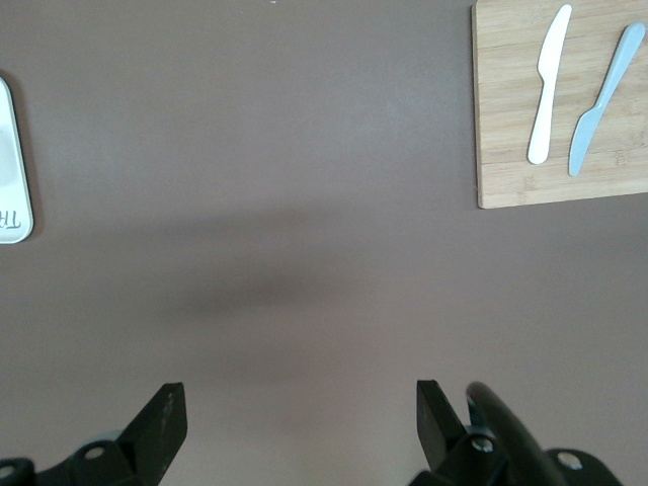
**Would you say point (225, 399) or point (424, 72) is farther from the camera?**
point (225, 399)

**Measure the straight-line distance from point (225, 399) to point (370, 39). No need to be exact.**
52 cm

**Which of point (44, 323) and point (370, 39) is the camera farther from?**
point (44, 323)

**Say the depth of point (306, 36). No need to be exact.**
46 cm

**Say how far point (44, 323) is from point (23, 219). No need to be exact.**
15 cm

**Estimate, in the real 3D scene, the distance from point (424, 72) to point (24, 183). No need to be exact.**
53 cm

